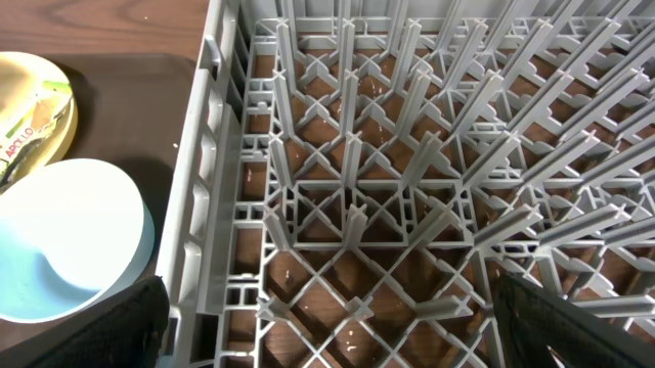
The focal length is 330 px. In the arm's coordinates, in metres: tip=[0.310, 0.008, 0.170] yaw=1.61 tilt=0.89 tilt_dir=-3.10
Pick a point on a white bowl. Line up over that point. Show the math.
White bowl: at (76, 220)
Going straight down, the gripper lands at: (326, 330)
Gap right in the picture ~ -0.213 m
Gap up in the picture ~ 0.083 m
Picture right, in the arm's axes = (cos(yaw), sin(yaw)) = (cos(1.61), sin(1.61)) = (-0.039, 0.999)
Picture up, in the arm's axes = (-sin(yaw), cos(yaw)) = (-0.999, -0.039)
Move = gap right * picture right + gap up * picture up = -0.213 * (-0.039, 0.999) + 0.083 * (-0.999, -0.039) = (-0.075, -0.216) m
Goal = tip + move = (0.310, 0.008) + (-0.075, -0.216) = (0.235, -0.208) m
Length of the move = sqrt((-0.075)**2 + (-0.216)**2) = 0.229 m
Already lined up (within 0.02 m)? 0.229 >= 0.02, so no
